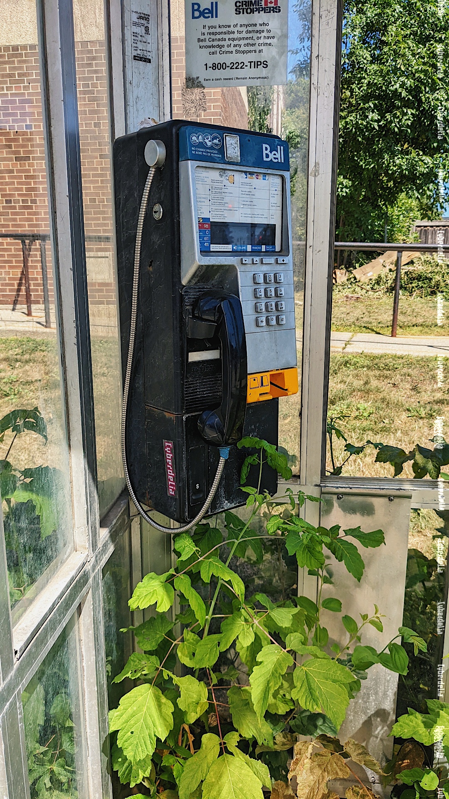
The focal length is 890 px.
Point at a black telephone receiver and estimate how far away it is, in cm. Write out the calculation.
Pixel: (232, 367)
Edges: (222, 291), (227, 445)
Apparent size = sqrt((227 - 222)**2 + (445 - 291)**2) = 154 px
Real size ~ 20.3 cm
Depth = focal length * real size / apparent size = 890 * 20.3 / 154 = 117.3 cm
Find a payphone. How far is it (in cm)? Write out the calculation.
Pixel: (203, 308)
Edges: (190, 526), (206, 126)
Apparent size = sqrt((206 - 190)**2 + (526 - 126)**2) = 400 px
Real size ~ 54.9 cm
Depth = focal length * real size / apparent size = 890 * 54.9 / 400 = 122.2 cm
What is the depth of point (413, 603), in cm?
155.6
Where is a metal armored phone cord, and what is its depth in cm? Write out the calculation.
Pixel: (128, 380)
Edges: (150, 169), (173, 530)
Apparent size = sqrt((173 - 150)**2 + (530 - 169)**2) = 362 px
Real size ~ 50.6 cm
Depth = focal length * real size / apparent size = 890 * 50.6 / 362 = 124.4 cm
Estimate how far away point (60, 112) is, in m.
1.065
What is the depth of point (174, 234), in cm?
116.1
